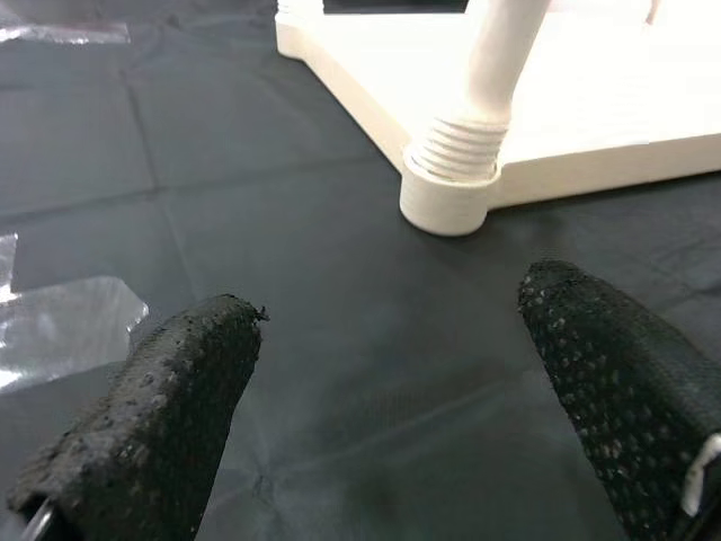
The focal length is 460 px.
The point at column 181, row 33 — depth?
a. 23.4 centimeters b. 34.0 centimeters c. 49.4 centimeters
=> c. 49.4 centimeters
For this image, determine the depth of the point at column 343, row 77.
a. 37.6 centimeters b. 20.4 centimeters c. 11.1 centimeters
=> a. 37.6 centimeters
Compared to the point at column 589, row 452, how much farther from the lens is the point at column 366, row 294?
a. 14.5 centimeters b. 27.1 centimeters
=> a. 14.5 centimeters
